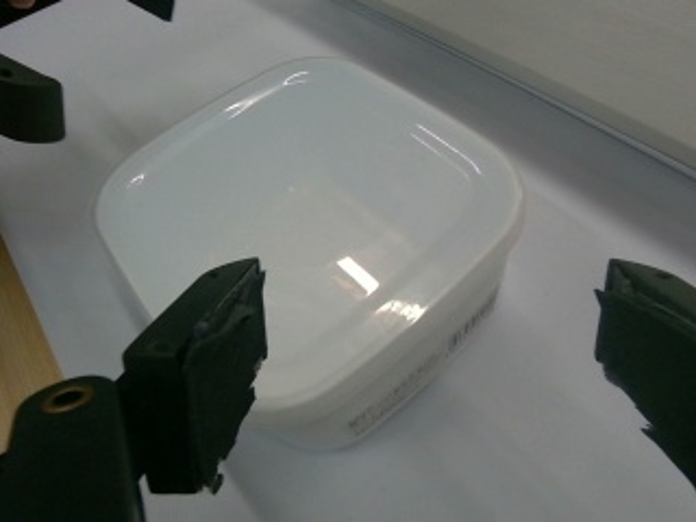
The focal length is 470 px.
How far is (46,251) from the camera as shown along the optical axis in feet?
0.836

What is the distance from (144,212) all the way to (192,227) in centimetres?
1.8

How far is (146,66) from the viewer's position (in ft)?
1.106

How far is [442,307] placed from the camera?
12.2 cm

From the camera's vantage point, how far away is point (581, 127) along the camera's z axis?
0.228 metres

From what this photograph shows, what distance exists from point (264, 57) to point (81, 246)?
0.163 m

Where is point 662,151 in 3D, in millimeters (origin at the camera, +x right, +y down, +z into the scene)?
(143, -50, 201)

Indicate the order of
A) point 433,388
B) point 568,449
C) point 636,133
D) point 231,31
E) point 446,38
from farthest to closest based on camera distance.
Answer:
point 231,31
point 446,38
point 636,133
point 433,388
point 568,449

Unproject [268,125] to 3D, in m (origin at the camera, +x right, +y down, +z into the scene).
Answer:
(-0.027, -0.047, 0.165)

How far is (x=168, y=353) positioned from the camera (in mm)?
66

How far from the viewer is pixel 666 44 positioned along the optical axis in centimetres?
22.9

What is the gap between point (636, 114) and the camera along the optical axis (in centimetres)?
20.6

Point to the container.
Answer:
(312,205)

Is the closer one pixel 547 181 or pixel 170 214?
pixel 170 214

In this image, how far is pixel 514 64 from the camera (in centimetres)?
24.4

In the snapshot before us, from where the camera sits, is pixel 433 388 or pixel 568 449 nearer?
pixel 568 449

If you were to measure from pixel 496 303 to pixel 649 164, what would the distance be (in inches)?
4.08
